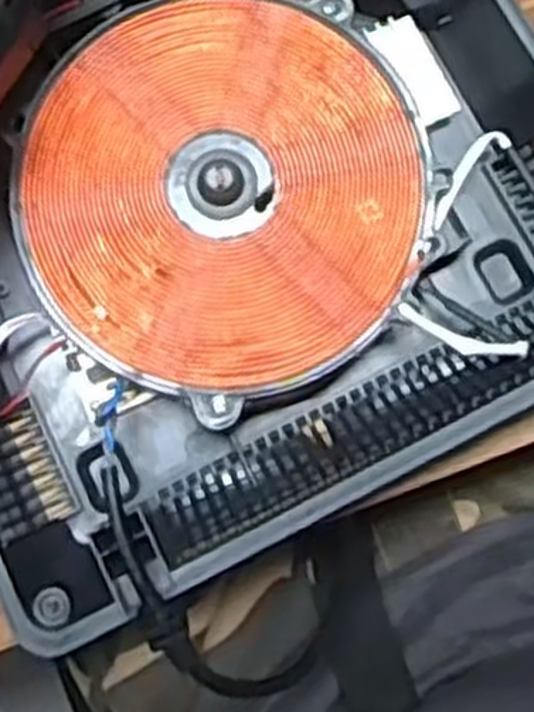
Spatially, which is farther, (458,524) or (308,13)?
(458,524)

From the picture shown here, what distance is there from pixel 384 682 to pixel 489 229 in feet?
0.735

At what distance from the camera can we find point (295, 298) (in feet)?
1.310

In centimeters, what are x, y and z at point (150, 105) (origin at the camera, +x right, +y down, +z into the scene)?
(-4.5, -9.7, 40.1)

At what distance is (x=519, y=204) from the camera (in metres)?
0.434

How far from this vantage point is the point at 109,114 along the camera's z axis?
401 mm

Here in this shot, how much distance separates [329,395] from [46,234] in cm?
12.9

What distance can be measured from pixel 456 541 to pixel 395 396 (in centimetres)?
17.0

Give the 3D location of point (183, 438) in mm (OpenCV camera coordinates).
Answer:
(-34, 32, 431)

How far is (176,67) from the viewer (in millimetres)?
403

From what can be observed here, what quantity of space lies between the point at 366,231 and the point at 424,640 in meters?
0.233

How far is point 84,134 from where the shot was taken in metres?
0.401

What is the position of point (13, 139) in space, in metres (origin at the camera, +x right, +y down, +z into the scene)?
(-0.098, -0.083, 0.401)

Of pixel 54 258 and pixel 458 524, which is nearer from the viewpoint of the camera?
pixel 54 258

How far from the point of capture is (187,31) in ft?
1.329

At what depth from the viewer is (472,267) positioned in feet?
1.437

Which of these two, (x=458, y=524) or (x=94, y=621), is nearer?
(x=94, y=621)

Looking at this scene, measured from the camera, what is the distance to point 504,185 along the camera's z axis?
43.4cm

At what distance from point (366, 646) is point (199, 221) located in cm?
24.4

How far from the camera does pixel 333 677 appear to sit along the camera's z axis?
54.6 cm

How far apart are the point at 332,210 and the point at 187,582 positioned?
0.143m
